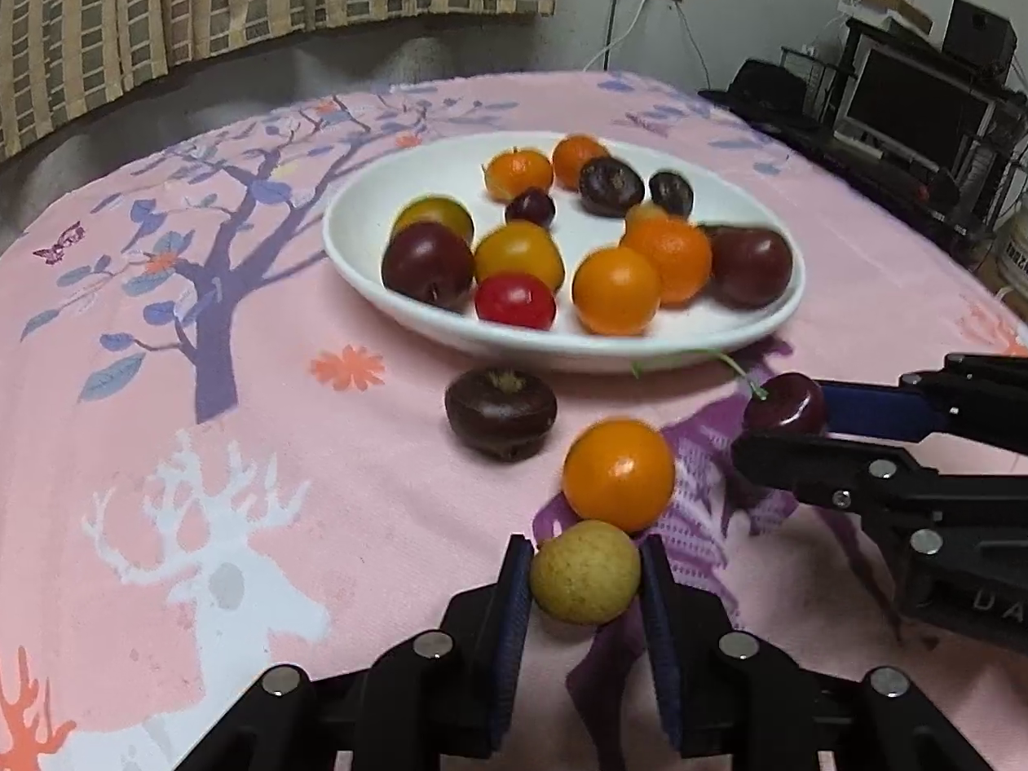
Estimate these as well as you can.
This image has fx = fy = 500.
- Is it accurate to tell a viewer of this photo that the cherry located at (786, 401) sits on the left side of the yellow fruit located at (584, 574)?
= no
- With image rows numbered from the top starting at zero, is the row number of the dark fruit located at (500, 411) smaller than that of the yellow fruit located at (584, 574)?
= yes
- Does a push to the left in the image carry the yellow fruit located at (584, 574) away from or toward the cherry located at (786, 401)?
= away from
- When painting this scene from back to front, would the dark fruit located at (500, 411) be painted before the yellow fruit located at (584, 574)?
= yes
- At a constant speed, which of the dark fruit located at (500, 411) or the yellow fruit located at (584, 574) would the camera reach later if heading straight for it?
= the dark fruit
